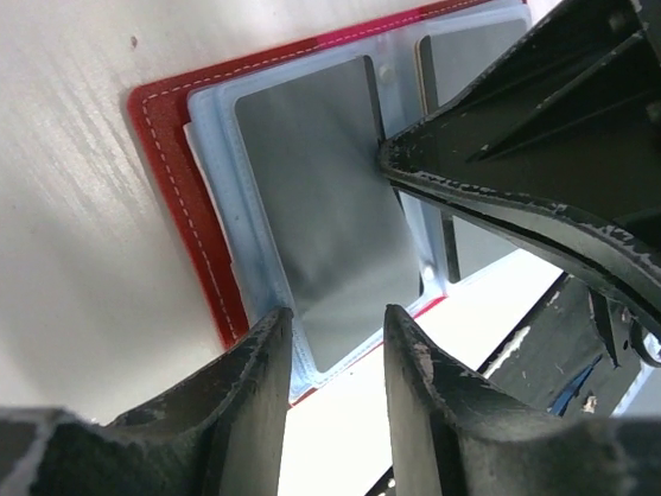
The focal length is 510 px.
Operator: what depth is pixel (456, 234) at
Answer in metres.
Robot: 0.185
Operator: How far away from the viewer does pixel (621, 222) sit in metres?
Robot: 0.095
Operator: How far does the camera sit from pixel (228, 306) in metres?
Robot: 0.145
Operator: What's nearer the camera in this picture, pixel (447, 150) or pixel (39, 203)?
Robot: pixel (39, 203)
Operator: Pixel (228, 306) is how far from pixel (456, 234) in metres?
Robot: 0.087
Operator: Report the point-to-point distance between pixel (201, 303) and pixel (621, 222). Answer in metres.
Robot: 0.104
